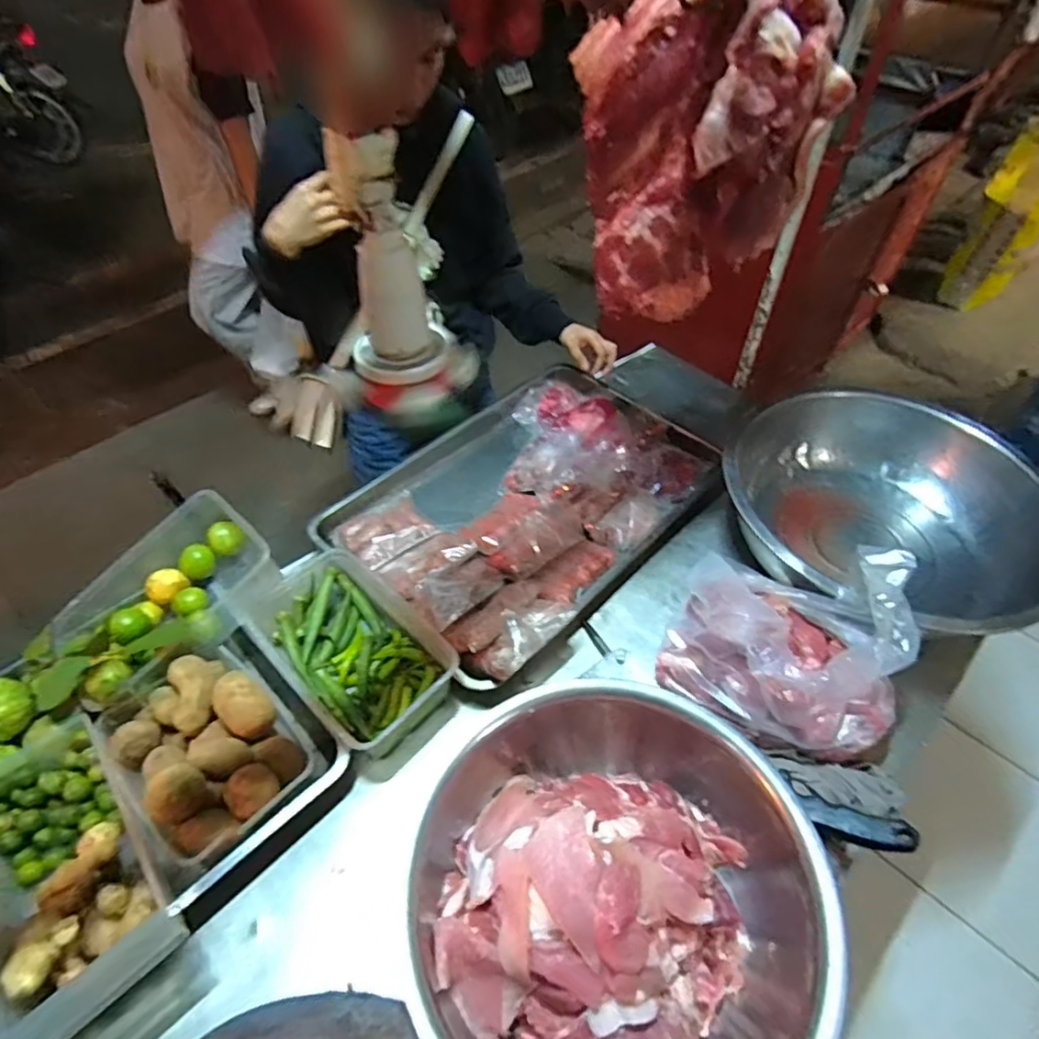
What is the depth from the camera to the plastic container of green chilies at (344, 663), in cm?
78.8
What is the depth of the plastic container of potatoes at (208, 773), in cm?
67.9
